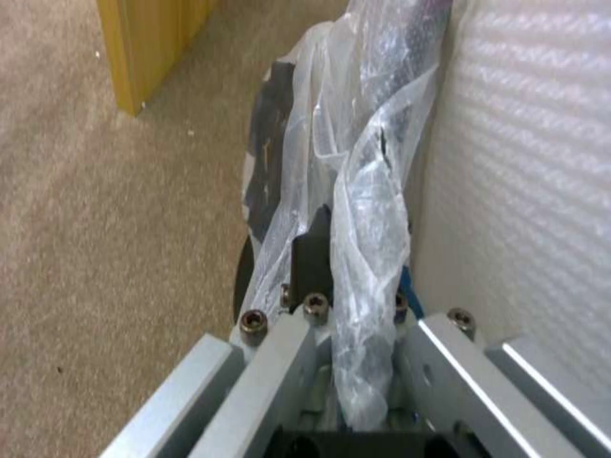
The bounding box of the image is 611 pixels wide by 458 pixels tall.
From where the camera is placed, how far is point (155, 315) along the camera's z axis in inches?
12.54

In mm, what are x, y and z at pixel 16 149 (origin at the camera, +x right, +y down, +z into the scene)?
(-322, -69, 342)

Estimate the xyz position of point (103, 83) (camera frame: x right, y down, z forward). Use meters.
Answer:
(-0.264, -0.146, 0.401)

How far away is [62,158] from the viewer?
1.165ft

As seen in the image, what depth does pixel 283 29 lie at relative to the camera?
0.533 meters

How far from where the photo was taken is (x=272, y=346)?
0.268 ft

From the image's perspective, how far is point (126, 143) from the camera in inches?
15.00

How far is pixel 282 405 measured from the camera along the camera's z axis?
7.3 cm

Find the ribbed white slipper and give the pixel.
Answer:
(522, 178)

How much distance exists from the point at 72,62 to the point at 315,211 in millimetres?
427

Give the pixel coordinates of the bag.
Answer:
(363,210)

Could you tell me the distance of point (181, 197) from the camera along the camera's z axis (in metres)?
0.373

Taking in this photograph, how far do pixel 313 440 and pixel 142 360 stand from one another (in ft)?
0.963

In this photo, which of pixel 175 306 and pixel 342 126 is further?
pixel 175 306

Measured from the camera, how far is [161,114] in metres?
0.405

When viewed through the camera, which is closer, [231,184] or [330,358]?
[330,358]

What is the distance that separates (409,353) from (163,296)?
298 mm

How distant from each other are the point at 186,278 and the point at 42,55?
29.1cm
